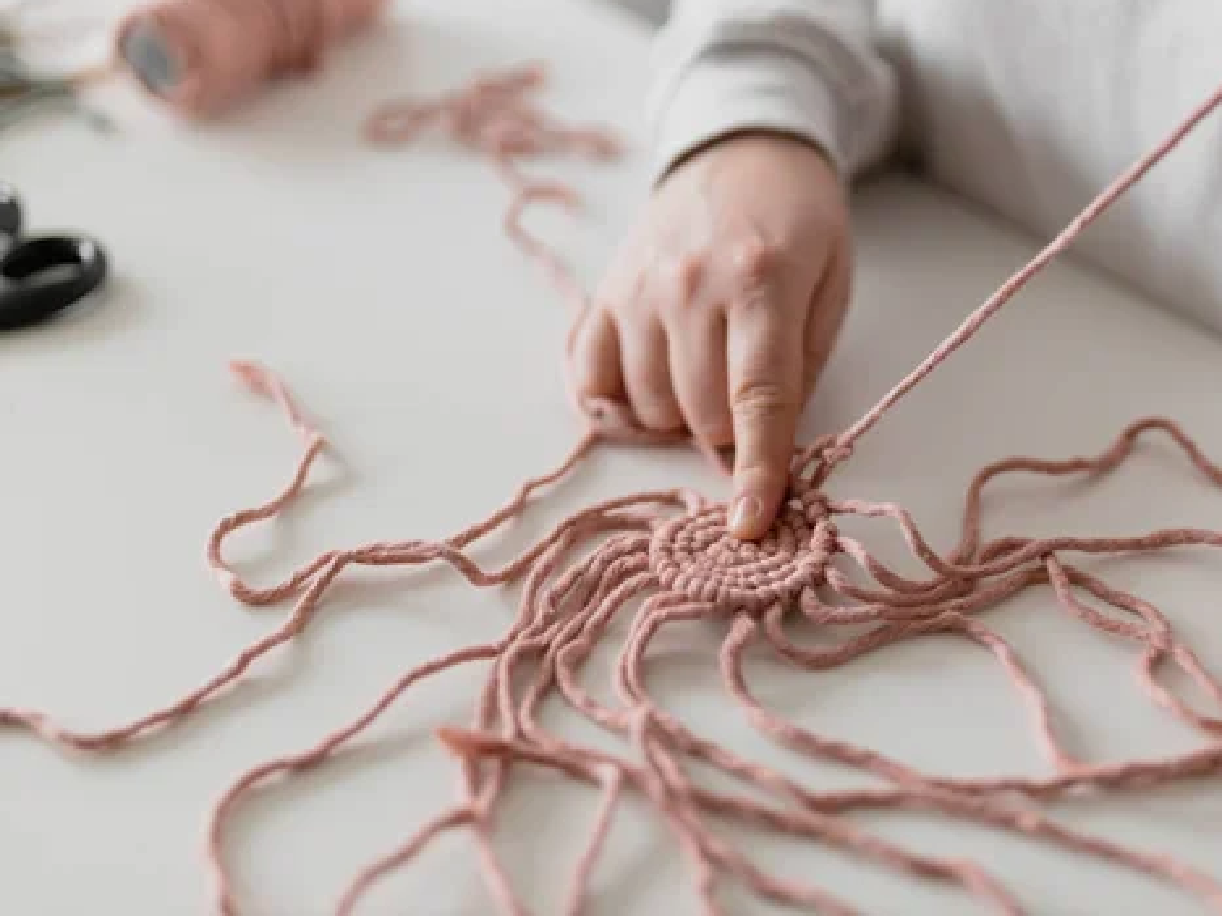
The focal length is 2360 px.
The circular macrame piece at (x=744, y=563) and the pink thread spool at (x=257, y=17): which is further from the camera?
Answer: The pink thread spool
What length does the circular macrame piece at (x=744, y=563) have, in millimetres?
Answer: 62 millimetres
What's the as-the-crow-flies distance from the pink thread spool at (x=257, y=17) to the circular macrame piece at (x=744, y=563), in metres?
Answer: 0.419 metres
